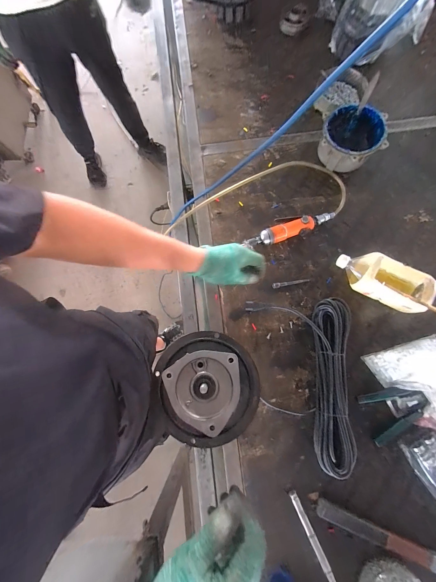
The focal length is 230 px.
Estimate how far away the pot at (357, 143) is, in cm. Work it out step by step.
Opposite edges: (318, 142), (387, 142)
Real size ≈ 18.2 cm
Apparent size = 387 - 318 = 69 px
Depth = focal length × real size / apparent size = 230 × 18.2 / 69 = 60.7 cm
